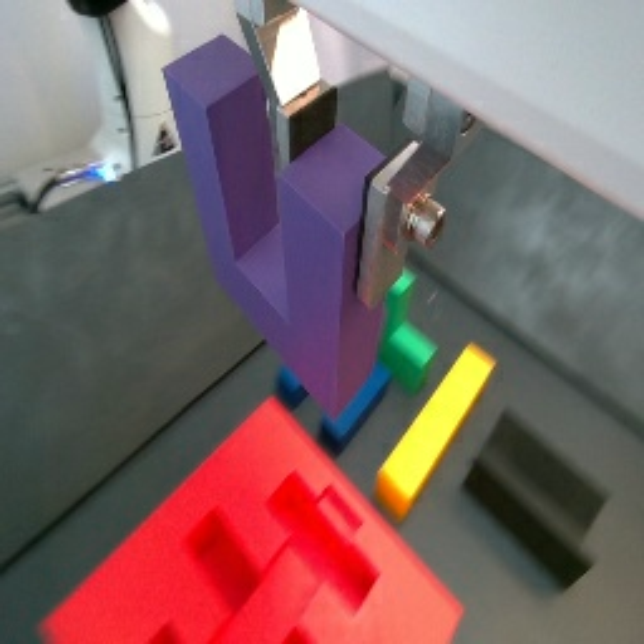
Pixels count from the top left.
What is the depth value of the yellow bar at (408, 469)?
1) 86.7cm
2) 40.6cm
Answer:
2
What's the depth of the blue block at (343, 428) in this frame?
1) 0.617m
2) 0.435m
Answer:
2
